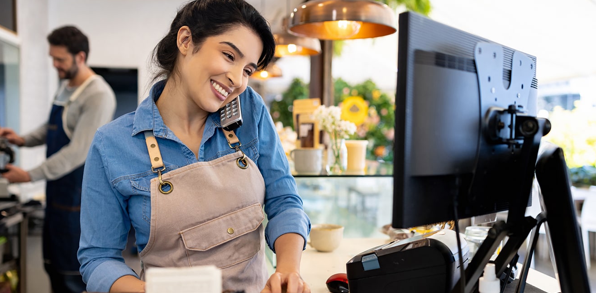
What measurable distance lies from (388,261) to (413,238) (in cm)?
12

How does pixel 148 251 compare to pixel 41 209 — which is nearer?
pixel 148 251

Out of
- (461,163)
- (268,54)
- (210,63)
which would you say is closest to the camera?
(461,163)

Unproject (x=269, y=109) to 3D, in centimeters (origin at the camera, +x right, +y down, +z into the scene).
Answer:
(-49, -64, 847)

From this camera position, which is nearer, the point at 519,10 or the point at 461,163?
the point at 461,163

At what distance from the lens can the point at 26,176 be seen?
110 inches

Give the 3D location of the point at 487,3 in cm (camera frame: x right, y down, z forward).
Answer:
(212, -159, 550)

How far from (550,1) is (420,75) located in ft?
16.2

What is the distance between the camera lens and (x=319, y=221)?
2347 mm

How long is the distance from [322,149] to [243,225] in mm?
1348

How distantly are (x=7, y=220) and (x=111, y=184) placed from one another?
1892mm

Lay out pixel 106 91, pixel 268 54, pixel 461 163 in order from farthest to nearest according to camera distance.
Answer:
pixel 106 91
pixel 268 54
pixel 461 163

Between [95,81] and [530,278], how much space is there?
2520mm

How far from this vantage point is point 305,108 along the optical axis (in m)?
3.36

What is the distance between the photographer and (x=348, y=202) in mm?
2424

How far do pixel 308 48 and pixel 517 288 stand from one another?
2237mm

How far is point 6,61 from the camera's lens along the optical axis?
4.16 metres

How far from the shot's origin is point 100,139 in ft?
3.72

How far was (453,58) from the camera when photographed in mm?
811

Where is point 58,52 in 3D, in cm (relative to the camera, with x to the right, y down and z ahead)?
(-142, -56, 290)

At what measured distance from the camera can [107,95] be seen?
2884mm

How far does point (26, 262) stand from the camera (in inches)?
112
